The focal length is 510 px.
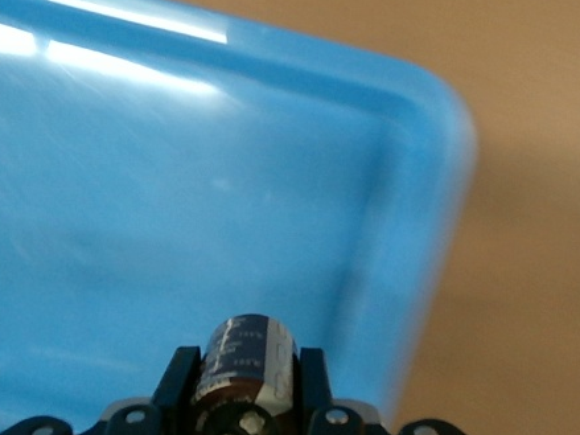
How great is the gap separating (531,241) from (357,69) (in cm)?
12.8

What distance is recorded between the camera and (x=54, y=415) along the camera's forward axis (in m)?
0.283

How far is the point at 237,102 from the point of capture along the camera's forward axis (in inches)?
9.72

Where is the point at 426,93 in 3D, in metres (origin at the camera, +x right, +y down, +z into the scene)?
(0.059, -0.054, 0.223)

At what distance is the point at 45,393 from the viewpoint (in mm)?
280

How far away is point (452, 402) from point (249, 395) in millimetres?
192

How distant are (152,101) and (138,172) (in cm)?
3.6

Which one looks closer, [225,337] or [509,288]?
[225,337]

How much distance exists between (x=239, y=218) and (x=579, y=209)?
0.562 feet

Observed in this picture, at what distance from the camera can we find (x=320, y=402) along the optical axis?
5.07 inches

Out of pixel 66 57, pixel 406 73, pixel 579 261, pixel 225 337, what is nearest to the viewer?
pixel 225 337

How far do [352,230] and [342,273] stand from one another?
23mm

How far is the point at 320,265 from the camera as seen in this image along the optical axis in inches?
10.42

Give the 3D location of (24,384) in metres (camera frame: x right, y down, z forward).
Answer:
(-0.146, 0.091, 0.279)

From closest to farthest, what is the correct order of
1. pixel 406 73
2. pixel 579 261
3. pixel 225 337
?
pixel 225 337 → pixel 406 73 → pixel 579 261

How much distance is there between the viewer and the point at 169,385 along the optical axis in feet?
0.447

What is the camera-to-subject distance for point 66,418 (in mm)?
283

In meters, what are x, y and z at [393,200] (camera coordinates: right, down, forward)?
(0.050, -0.009, 0.253)

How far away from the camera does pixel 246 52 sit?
218 millimetres

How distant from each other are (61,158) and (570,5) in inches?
10.07

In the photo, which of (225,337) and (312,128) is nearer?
(225,337)

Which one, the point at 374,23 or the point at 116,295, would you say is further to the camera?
the point at 116,295

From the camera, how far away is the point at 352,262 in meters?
0.264
